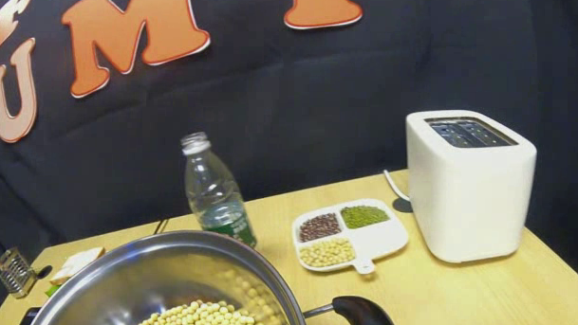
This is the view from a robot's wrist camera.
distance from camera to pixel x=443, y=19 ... 547 mm
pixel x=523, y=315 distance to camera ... 197 mm
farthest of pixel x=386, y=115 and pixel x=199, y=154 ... Pixel x=386, y=115
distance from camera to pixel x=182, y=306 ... 230 mm
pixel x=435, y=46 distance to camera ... 576 mm
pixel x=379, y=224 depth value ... 412 mm
